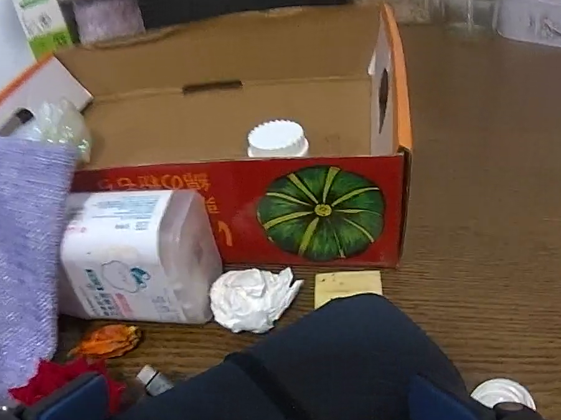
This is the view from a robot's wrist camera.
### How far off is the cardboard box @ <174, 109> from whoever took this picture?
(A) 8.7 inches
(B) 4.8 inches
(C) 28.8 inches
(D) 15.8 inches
(D) 15.8 inches

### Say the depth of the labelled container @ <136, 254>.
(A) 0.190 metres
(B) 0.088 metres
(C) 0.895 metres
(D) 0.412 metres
(A) 0.190 metres

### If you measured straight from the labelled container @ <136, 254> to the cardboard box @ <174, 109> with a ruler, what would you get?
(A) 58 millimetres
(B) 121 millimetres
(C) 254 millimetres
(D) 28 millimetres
(C) 254 millimetres

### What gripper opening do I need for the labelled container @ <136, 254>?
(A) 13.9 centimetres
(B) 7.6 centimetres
(B) 7.6 centimetres

